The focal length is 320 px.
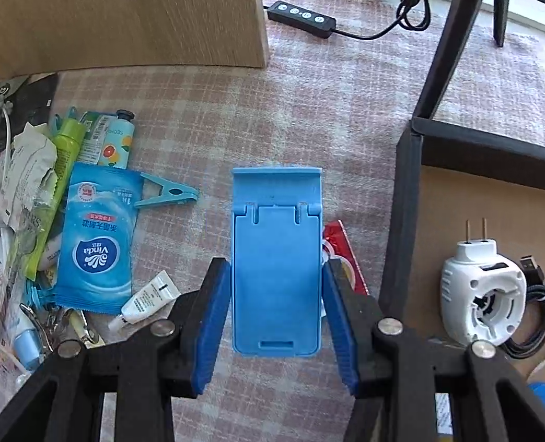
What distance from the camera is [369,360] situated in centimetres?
7.2

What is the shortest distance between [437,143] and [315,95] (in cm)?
10.6

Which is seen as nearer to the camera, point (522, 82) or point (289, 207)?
point (289, 207)

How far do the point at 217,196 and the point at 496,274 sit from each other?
7.98 inches

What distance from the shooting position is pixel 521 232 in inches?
7.94

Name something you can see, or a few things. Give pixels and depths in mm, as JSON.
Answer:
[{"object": "black box", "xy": [405, 200], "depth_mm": 182}, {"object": "blue plastic phone stand", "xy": [275, 254], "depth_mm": 119}]

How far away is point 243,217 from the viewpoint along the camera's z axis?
0.396 ft

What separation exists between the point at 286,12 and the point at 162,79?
0.447 feet

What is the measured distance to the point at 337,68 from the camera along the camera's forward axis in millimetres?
248

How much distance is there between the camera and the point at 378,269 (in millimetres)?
216

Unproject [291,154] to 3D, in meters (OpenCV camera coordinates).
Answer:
(0.014, -0.050, 0.239)

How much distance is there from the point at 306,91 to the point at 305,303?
0.622ft

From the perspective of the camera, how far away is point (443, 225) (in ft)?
0.701

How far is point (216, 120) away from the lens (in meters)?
0.255

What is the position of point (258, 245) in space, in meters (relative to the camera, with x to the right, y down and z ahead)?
(-0.005, 0.009, 0.120)

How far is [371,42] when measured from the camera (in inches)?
9.76

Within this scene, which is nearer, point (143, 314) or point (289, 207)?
point (289, 207)
